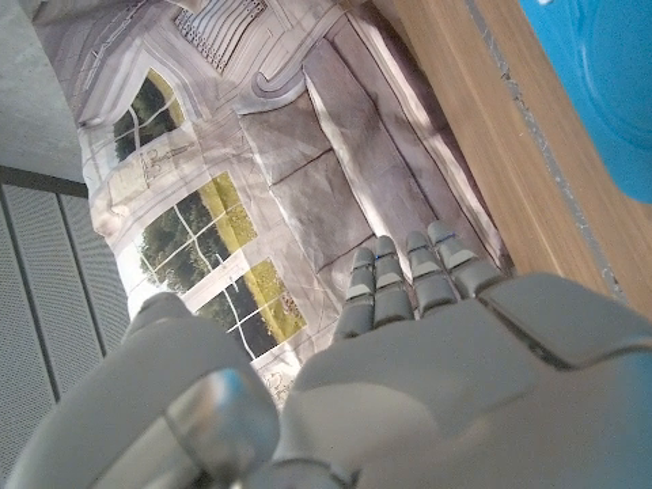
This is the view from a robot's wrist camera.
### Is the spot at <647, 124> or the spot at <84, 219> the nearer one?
spot at <647, 124>

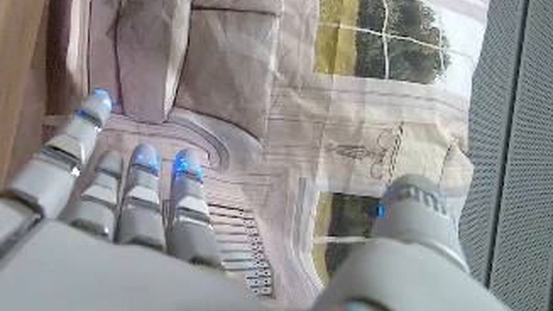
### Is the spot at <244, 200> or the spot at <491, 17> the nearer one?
spot at <244, 200>

